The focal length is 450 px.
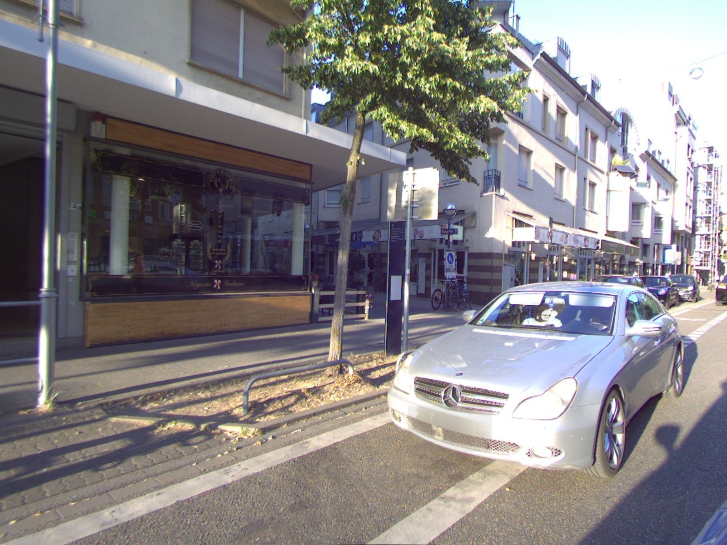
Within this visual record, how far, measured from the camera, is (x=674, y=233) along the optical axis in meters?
42.8

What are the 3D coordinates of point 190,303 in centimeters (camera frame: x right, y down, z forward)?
(-322, 56, 861)

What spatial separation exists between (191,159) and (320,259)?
22004 mm

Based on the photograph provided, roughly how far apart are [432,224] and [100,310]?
1304cm

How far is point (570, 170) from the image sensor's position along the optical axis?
22.5 metres

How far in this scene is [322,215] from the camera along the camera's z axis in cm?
2854

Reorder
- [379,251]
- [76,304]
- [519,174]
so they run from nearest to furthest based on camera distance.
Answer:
[76,304] → [519,174] → [379,251]

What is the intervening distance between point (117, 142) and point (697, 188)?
2516 inches

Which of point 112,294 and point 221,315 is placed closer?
point 112,294

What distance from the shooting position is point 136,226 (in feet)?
56.7

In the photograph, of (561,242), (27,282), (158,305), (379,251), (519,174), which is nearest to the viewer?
(158,305)

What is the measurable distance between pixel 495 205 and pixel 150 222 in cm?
1313

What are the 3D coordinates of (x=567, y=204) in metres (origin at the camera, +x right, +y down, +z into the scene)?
(10.30, -3.33, 22.25)

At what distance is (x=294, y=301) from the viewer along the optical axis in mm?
10297

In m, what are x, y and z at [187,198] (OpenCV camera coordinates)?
(-6.93, -2.84, 18.22)

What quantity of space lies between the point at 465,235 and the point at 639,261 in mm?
23609

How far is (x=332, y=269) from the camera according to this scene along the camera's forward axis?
98.1ft

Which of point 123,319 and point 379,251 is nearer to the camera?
point 123,319

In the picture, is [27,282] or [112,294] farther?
[27,282]

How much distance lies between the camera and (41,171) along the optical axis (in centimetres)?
917

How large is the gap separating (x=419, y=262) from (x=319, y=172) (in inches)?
407

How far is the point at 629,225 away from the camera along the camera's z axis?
90.1 ft

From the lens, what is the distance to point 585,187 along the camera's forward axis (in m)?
24.1
